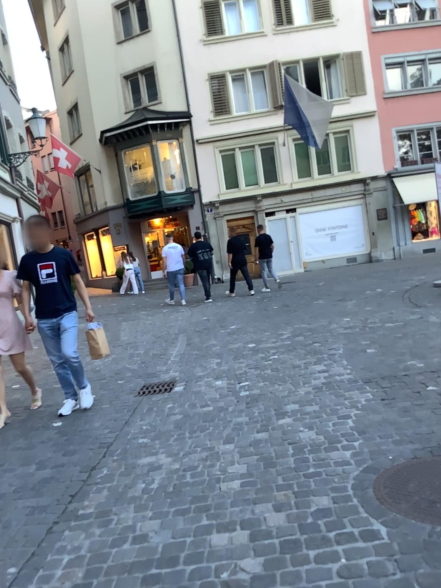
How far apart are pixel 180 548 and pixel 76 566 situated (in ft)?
1.50

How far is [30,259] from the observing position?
4.67 meters

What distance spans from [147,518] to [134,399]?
237 centimetres

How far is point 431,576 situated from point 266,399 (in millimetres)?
2479

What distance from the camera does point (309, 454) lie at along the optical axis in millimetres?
3060

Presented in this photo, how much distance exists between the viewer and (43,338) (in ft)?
15.7

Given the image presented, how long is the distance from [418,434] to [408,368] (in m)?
1.39

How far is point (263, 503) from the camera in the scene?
102 inches

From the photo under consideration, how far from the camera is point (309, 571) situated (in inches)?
79.0

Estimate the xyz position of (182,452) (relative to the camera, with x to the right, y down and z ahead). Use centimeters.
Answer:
(-24, 102, 347)

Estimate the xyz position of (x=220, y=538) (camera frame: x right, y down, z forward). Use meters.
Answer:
(0.00, 1.07, 2.35)

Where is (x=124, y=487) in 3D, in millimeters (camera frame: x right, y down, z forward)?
(-548, 1105, 3057)

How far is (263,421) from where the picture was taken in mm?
3786

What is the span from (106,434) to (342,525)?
225 centimetres

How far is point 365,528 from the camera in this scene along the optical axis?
87.6 inches

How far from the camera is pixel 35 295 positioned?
15.3ft

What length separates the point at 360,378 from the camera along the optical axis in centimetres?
438
